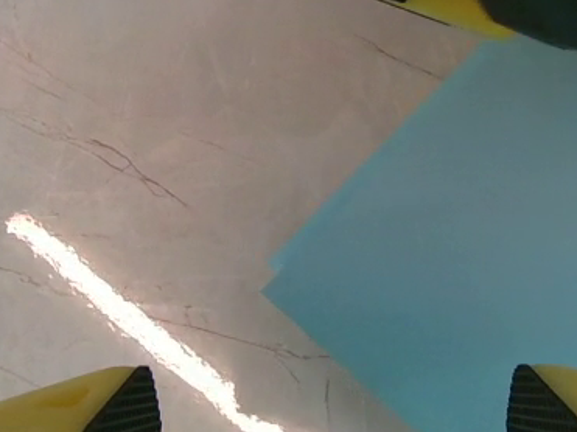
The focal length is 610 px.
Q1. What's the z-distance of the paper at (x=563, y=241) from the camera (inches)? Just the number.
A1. 5.8

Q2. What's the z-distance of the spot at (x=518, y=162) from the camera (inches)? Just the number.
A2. 5.8

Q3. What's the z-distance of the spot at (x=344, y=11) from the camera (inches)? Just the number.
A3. 6.1

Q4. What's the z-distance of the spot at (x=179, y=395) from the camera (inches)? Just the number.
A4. 6.4

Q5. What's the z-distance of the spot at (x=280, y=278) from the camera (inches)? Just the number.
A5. 6.2

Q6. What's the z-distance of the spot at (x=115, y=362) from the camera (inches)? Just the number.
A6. 6.5

